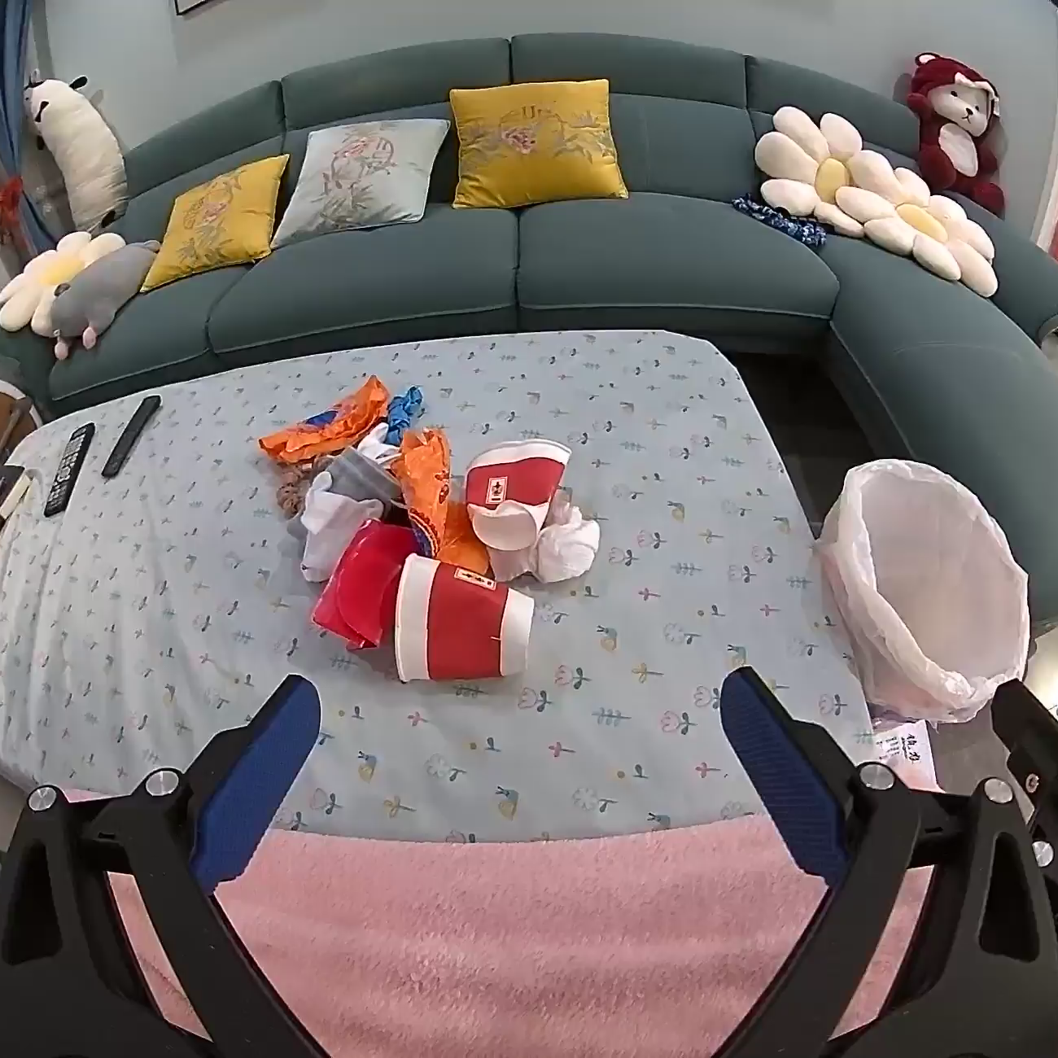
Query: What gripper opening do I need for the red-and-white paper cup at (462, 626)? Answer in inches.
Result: 3.4 inches
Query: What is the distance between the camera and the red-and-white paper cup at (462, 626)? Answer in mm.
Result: 312 millimetres
